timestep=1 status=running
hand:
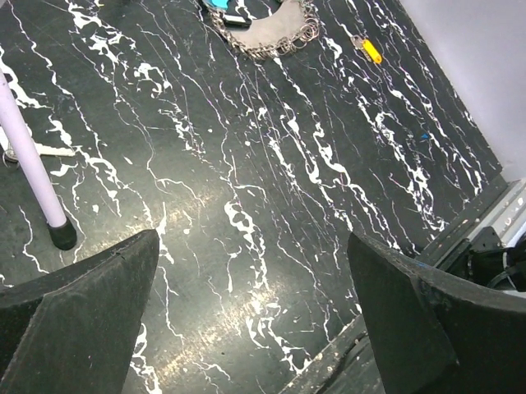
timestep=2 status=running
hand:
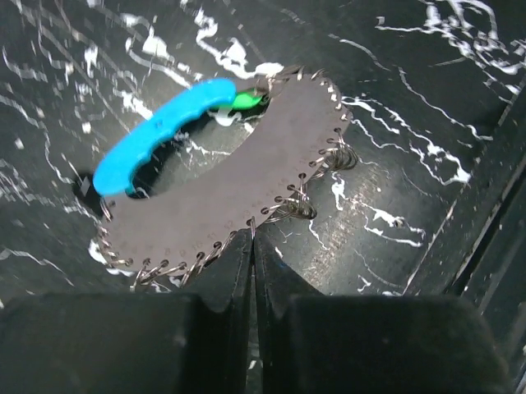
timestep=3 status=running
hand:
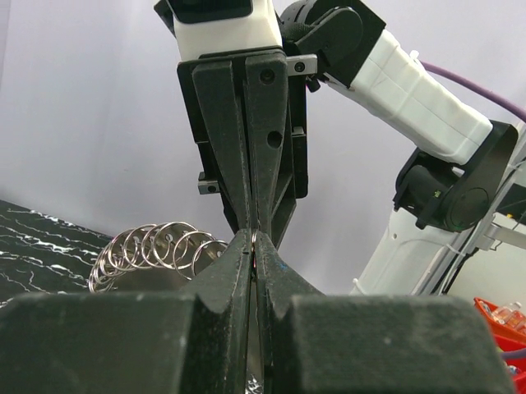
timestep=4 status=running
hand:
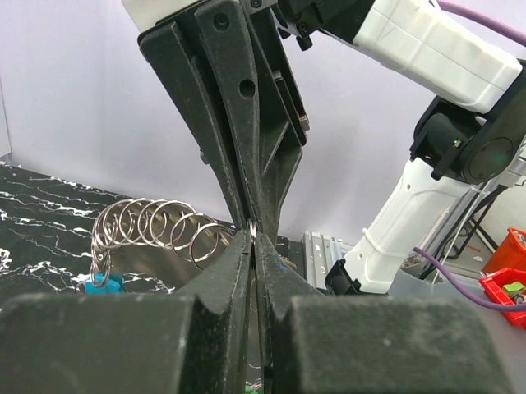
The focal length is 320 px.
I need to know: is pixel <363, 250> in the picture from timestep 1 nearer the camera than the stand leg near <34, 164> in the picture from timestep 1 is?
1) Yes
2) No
1
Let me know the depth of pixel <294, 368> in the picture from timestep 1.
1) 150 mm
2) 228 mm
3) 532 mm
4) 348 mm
4
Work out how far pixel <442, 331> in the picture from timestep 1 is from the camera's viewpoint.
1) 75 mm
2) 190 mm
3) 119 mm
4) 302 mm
1
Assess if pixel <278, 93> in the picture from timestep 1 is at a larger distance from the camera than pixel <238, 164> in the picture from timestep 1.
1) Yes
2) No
1
